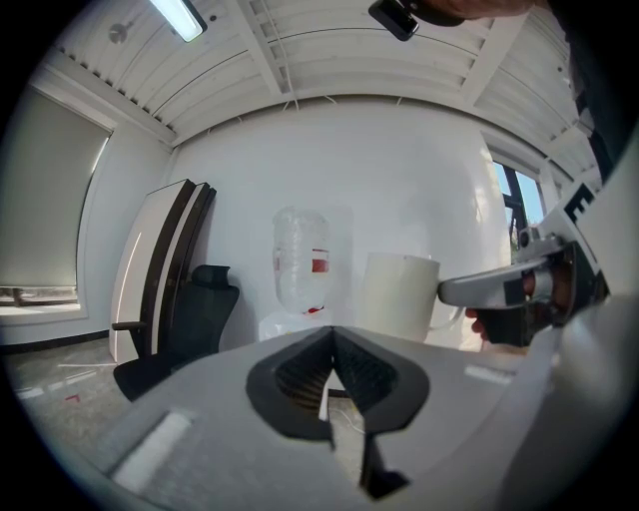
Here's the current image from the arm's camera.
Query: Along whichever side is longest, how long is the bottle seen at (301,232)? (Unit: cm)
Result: 43.5 cm end to end.
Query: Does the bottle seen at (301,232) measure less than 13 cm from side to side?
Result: No
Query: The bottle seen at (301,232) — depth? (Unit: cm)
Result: The depth is 61.1 cm.
